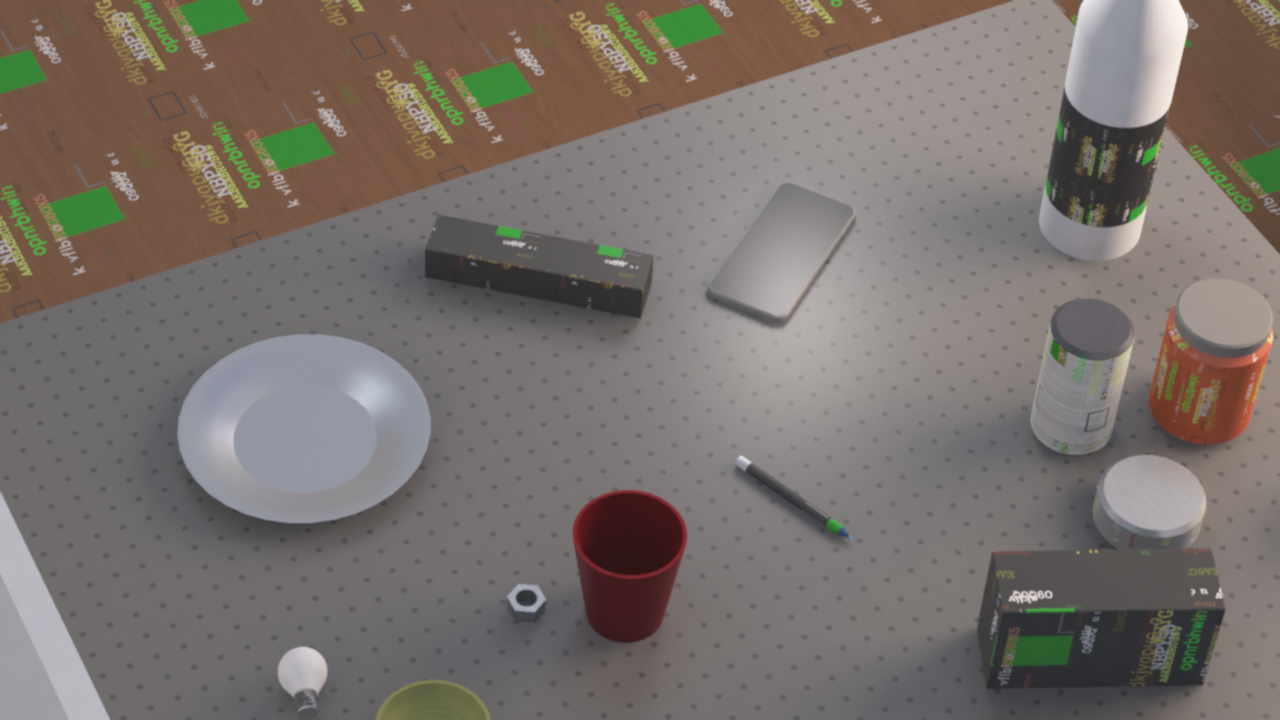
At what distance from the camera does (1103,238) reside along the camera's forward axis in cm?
258.6

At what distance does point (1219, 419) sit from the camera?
243.9 centimetres

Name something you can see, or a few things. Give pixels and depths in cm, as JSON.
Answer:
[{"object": "jar", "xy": [1211, 361], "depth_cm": 239.4}, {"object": "pen", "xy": [792, 497], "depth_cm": 240.1}]

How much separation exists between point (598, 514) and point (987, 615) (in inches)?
11.85

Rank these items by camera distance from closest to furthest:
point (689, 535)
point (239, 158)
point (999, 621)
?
1. point (999, 621)
2. point (689, 535)
3. point (239, 158)

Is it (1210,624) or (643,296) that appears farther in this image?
(643,296)

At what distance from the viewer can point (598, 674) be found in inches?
89.97

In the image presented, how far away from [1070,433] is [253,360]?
0.659 metres

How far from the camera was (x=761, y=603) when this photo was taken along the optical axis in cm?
233.8

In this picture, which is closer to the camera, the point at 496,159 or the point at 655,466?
the point at 655,466

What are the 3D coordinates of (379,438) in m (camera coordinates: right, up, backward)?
(-0.207, -0.063, -2.428)

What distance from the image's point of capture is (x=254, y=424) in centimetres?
243.4

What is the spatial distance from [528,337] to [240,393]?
0.797ft

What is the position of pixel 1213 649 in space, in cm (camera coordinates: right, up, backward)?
(42.7, -21.5, -226.9)

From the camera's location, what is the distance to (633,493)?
7.496ft

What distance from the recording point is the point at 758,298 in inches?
100.27

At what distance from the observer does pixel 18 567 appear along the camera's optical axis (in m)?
1.730

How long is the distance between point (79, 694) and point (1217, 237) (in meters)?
1.286
